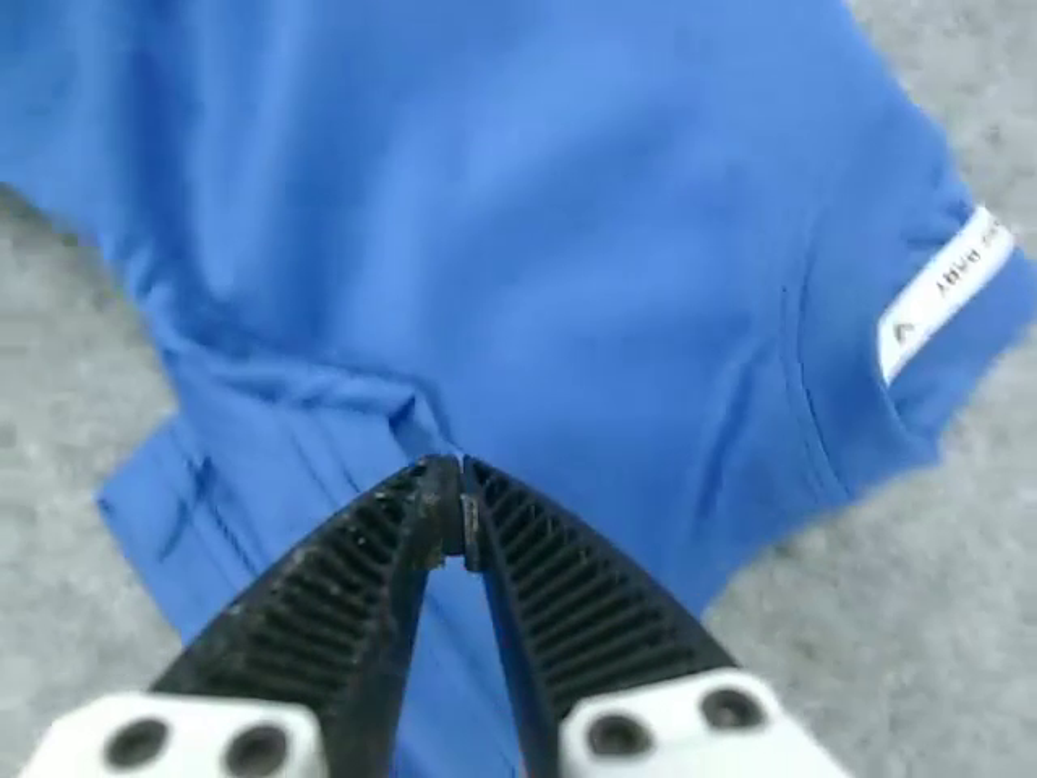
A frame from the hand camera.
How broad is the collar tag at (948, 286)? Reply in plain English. Something like 1.4 cm.
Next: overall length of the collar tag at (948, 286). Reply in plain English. I'd say 4.7 cm.
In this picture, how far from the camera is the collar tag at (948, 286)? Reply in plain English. Somewhere near 18.3 cm.
